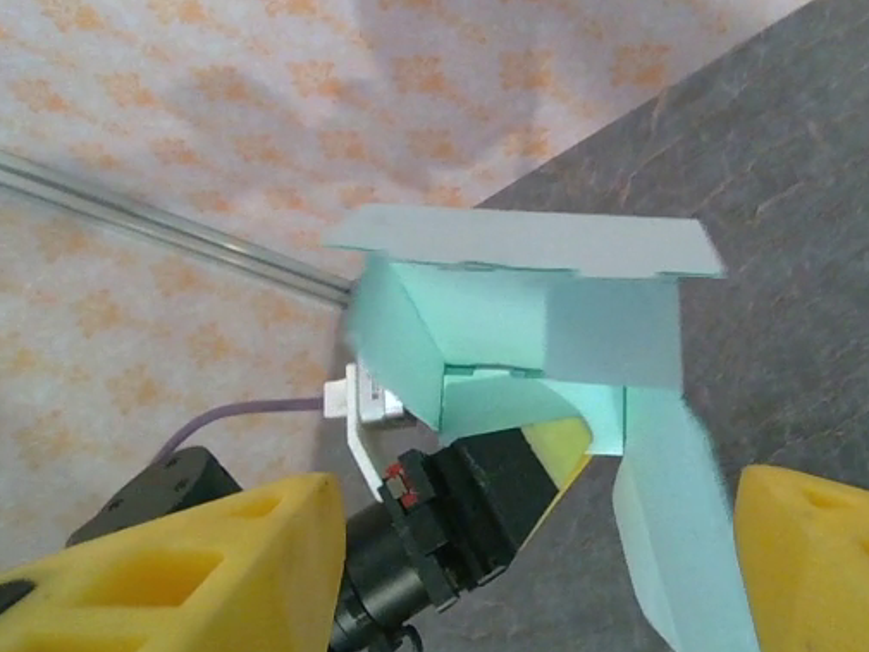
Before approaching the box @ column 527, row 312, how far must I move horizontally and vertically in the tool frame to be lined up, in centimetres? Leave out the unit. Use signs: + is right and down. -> (-0.3, 5.6)
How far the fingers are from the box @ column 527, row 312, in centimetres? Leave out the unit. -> 15.2
